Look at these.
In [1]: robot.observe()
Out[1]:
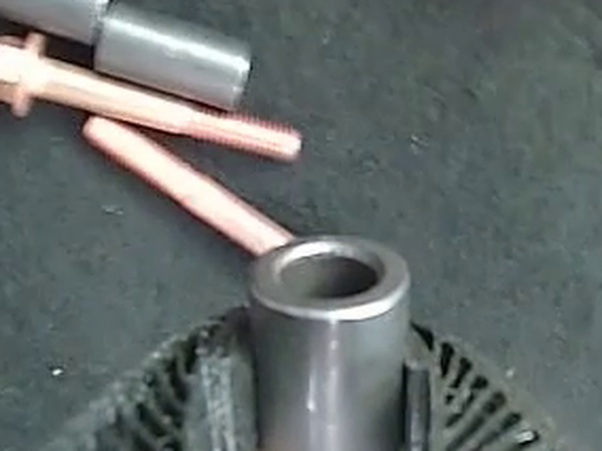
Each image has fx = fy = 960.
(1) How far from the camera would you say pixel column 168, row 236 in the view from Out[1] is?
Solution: ~261 millimetres
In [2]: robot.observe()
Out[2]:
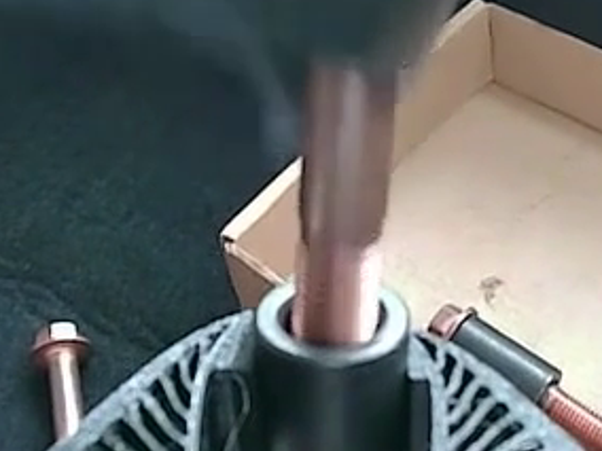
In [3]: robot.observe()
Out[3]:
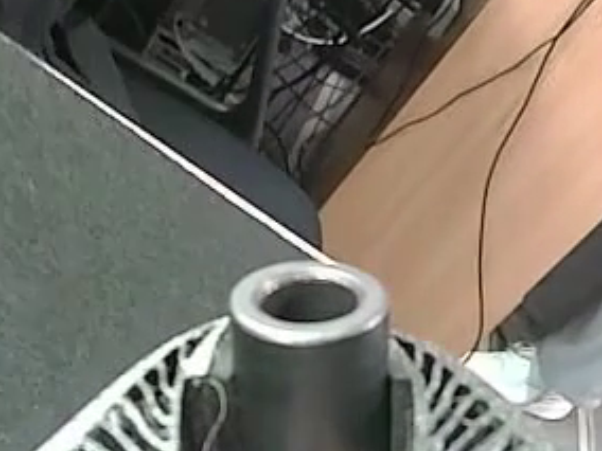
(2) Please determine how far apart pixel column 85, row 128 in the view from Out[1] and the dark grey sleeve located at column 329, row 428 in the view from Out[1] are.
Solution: ~149 millimetres
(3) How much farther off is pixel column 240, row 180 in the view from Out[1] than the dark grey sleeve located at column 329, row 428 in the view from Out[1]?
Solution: ~137 millimetres
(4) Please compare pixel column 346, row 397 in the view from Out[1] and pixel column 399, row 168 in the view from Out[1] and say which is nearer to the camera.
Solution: pixel column 346, row 397 in the view from Out[1]
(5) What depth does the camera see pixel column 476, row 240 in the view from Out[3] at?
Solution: ~1493 millimetres
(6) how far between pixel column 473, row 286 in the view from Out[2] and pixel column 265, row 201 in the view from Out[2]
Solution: ~82 millimetres
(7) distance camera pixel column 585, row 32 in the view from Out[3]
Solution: ~1275 millimetres
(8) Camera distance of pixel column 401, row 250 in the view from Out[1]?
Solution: ~264 millimetres
